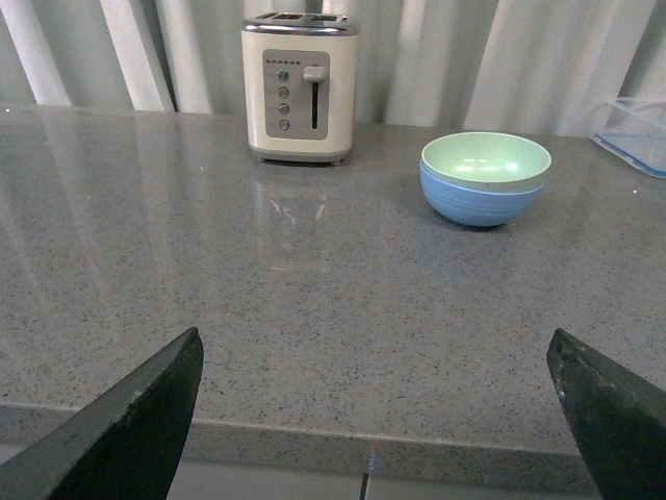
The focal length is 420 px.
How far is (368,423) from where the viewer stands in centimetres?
24.7

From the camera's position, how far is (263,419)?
247 millimetres

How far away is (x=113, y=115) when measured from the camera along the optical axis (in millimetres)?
815

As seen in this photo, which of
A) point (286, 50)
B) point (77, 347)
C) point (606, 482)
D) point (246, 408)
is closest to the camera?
point (606, 482)

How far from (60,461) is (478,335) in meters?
0.295

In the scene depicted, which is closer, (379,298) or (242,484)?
(242,484)

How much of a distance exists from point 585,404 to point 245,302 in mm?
281

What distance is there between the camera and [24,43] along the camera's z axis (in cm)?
76.2

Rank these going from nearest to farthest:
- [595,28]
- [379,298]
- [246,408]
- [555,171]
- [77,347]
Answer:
[246,408] < [77,347] < [379,298] < [555,171] < [595,28]

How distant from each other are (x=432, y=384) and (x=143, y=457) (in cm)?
22.7

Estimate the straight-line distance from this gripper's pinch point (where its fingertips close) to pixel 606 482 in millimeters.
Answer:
55

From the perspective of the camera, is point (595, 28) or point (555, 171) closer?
point (555, 171)

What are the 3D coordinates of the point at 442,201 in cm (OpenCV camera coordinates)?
(11.7, -5.8, 44.4)

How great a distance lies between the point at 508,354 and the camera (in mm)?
297

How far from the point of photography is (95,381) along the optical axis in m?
0.266

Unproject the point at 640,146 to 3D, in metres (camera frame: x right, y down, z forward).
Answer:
(0.501, -0.179, 0.669)

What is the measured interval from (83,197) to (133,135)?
251mm

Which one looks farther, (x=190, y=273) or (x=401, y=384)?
(x=190, y=273)

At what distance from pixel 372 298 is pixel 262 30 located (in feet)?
1.162

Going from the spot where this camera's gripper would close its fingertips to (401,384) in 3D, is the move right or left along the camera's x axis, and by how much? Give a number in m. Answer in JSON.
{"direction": "right", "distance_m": 0.036}

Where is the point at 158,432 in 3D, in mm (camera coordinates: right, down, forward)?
(-33, 34, 79)

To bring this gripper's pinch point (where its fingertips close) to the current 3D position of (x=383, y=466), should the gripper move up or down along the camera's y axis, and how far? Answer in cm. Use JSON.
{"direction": "down", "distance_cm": 10.4}

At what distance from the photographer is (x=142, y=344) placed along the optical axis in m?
0.296

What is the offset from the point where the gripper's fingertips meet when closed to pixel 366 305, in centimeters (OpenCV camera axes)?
(1.9, 1.9, 23.7)

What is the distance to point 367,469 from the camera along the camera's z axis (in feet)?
0.817

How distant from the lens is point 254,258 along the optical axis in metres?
0.393

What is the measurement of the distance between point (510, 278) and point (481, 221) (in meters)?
0.077
